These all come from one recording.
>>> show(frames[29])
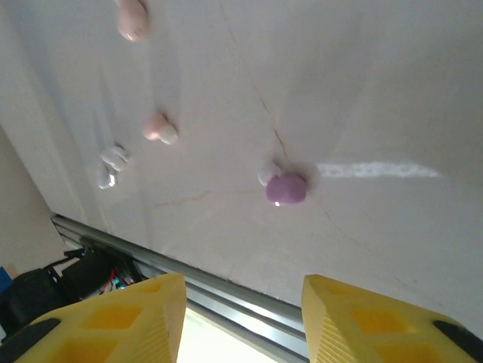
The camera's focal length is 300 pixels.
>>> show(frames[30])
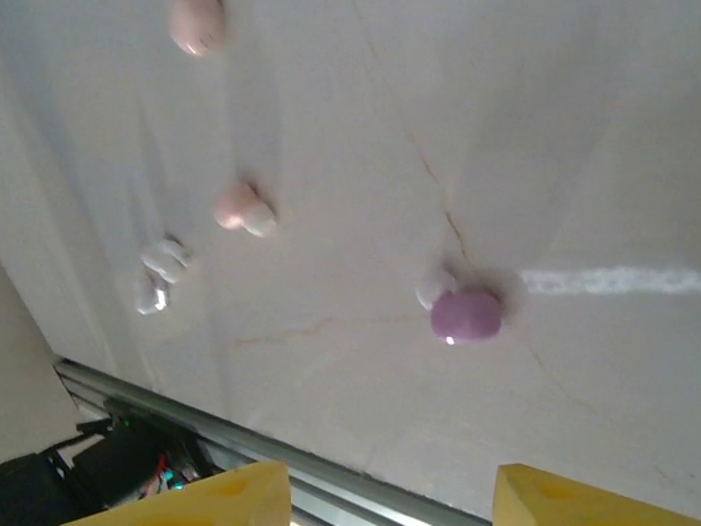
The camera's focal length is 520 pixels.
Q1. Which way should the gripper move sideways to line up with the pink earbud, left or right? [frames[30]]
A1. left

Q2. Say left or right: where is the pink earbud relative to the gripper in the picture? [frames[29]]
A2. left

